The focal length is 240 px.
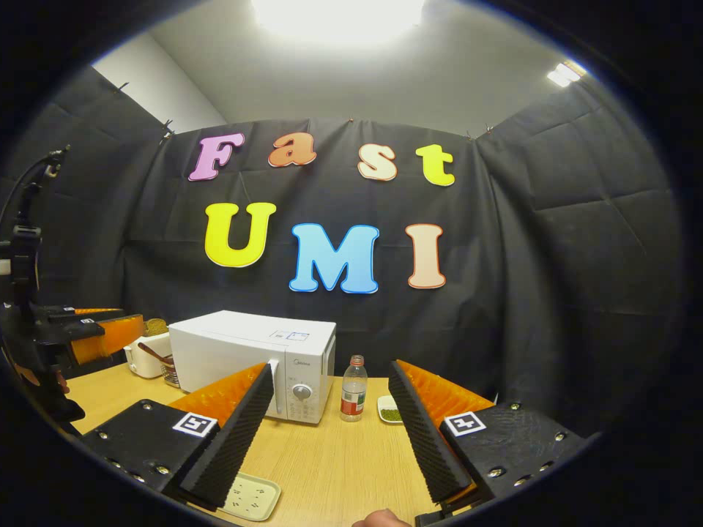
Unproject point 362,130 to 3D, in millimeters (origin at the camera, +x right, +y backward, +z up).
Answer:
(67, -977, 735)

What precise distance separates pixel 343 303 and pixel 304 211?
44.4 centimetres

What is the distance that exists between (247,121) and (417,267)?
1197 millimetres

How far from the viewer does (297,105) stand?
5.904ft

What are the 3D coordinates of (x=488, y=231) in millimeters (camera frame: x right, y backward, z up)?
(571, -847, 151)

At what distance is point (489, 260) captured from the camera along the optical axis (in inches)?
32.50

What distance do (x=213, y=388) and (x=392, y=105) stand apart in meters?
2.467

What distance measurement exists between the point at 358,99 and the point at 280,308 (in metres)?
2.161

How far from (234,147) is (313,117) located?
44.0 centimetres

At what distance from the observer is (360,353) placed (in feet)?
2.842

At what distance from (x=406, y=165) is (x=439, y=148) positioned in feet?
0.732

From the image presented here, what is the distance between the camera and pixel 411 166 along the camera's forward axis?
94.8 cm

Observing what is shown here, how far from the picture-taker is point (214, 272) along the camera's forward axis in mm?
868

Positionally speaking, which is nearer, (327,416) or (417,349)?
(327,416)

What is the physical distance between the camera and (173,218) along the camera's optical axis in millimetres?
863

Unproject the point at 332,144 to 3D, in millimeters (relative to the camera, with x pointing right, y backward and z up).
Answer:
(-78, -956, 625)

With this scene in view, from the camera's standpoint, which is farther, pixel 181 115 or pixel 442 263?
pixel 181 115

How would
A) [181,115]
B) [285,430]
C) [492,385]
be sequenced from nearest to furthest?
1. [285,430]
2. [492,385]
3. [181,115]

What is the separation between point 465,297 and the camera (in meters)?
0.855

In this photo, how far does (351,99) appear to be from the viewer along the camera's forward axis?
1709mm

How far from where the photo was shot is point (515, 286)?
69.0 cm

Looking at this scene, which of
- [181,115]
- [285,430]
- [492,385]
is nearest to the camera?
[285,430]

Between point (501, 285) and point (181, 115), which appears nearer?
point (501, 285)
